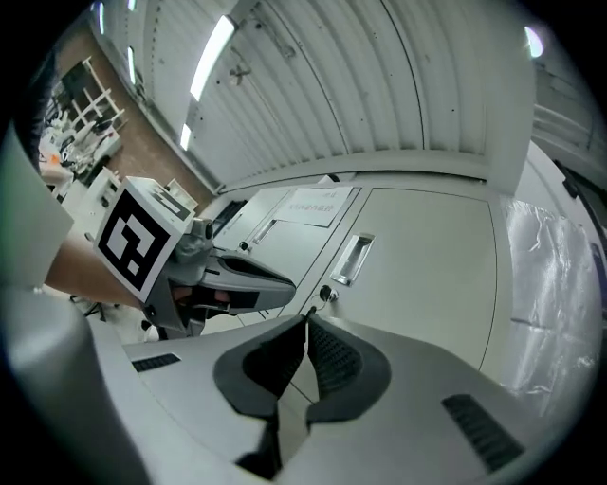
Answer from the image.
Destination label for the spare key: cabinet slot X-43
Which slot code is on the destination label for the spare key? The spare key goes to slot X-43.
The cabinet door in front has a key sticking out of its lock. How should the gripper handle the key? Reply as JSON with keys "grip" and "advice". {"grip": "gentle pinch", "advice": "Line up with the lock before turning, and don't bend the key sideways."}
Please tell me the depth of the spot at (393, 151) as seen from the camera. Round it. approx. 104 cm
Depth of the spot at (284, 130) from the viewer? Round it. approx. 150 cm
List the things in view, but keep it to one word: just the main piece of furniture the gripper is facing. Cabinet
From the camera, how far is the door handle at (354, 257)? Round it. approx. 24 cm
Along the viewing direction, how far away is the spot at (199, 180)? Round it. approx. 389 cm
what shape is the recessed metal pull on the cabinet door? A narrow rectangle
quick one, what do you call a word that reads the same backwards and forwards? A palindrome
